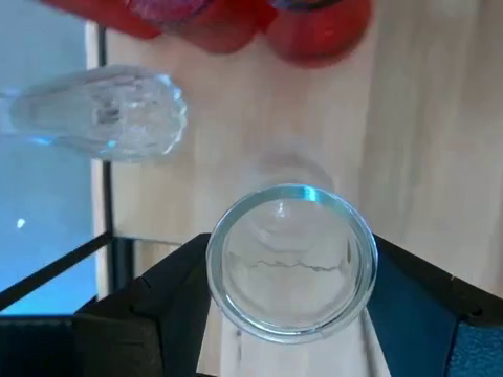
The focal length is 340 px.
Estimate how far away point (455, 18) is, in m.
0.25
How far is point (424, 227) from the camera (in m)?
0.28
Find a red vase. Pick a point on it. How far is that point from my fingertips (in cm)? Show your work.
Where the fingertips would meet: pixel (291, 251), depth ≈ 11.0 cm
Red vase: pixel (312, 27), depth ≈ 17.2 cm
Ahead = object depth − fingertip depth = 17.2 − 11.0 = 6.2 cm
Right of the fingertips ≈ 1.7 cm
Down from the fingertips ≈ -10.3 cm
Distance = √(ahead² + right² + down²) = √(6.2² + 1.7² + (-10.3)²) = 12.1 cm
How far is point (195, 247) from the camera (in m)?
0.09
